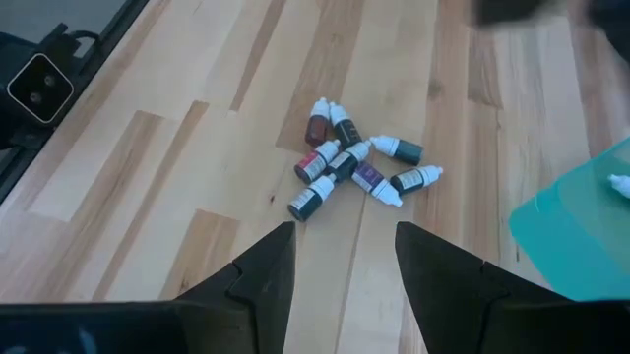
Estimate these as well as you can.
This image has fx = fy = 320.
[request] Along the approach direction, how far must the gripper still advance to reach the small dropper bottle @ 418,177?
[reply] 16.0 centimeters ahead.
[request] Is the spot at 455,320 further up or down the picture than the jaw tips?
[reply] The spot at 455,320 is further down in the picture.
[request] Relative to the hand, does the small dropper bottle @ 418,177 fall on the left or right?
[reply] My answer: right.
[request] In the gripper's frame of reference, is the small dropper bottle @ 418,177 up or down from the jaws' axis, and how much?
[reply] Go 3.9 centimeters down.
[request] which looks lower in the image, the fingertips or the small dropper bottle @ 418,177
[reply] In the image, the fingertips appear lower than the small dropper bottle @ 418,177.
